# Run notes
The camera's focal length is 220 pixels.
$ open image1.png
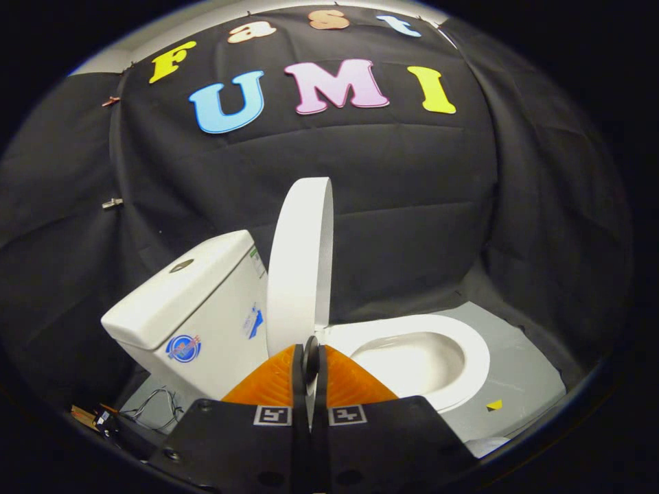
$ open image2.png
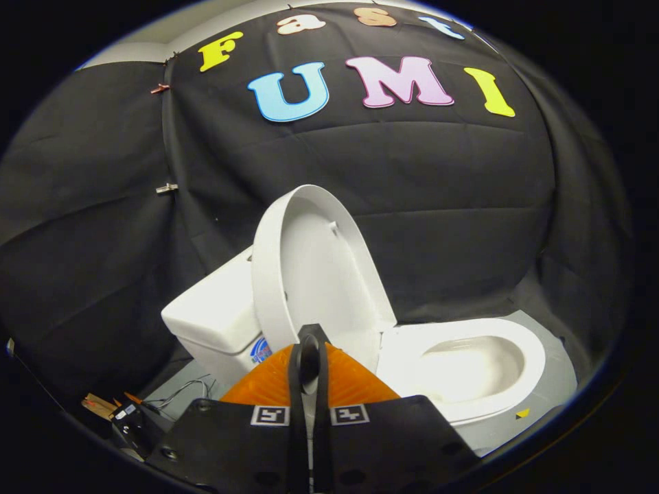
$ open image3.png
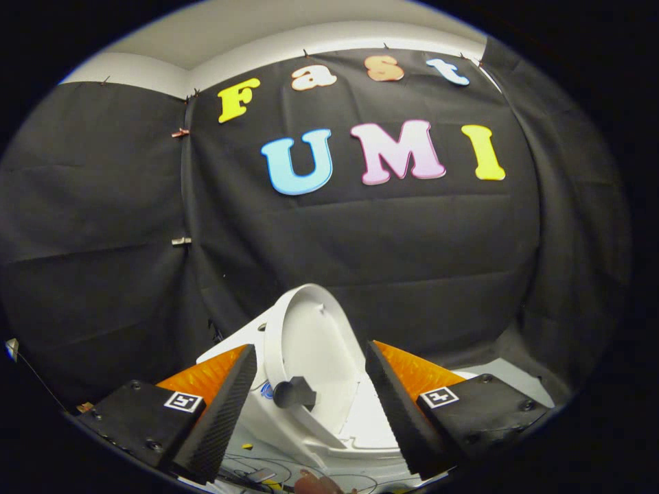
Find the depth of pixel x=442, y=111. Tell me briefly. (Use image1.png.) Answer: That's 70.4 cm.
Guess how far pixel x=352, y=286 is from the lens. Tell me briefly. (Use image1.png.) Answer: Somewhere near 98.3 cm.
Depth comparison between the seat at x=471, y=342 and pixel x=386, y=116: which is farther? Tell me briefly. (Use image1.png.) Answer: Pixel x=386, y=116 lies farther out.
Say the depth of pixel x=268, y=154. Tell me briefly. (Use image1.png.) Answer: I'd say 72.3 cm.
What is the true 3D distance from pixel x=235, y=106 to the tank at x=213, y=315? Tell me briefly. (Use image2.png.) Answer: 92.5 cm or so.
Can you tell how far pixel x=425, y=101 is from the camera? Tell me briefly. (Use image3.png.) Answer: 82.8 cm, roughly.
